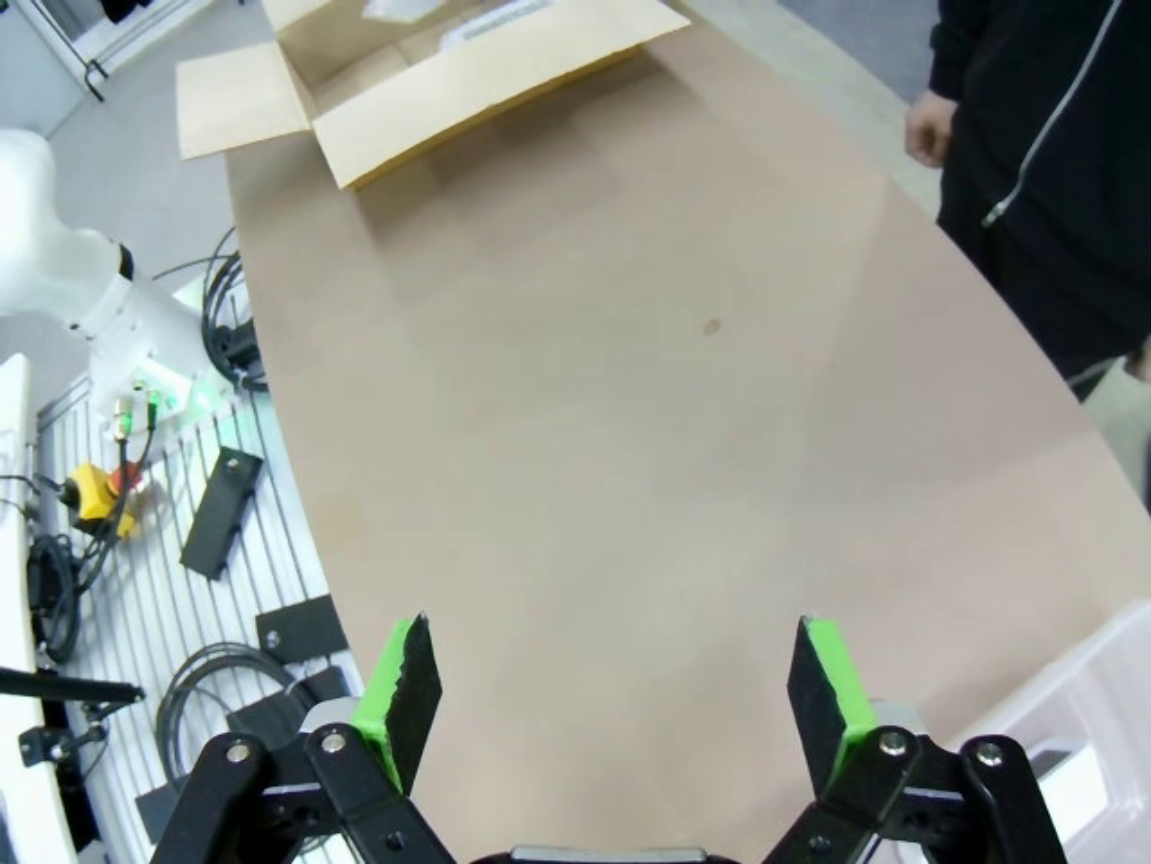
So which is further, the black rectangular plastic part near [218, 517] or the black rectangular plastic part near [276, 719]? The black rectangular plastic part near [218, 517]
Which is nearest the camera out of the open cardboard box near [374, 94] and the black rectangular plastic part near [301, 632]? The open cardboard box
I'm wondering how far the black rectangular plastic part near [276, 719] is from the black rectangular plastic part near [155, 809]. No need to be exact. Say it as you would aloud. Twenty-three centimetres
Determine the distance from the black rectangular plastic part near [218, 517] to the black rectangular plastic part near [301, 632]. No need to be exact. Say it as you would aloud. Seventeen centimetres
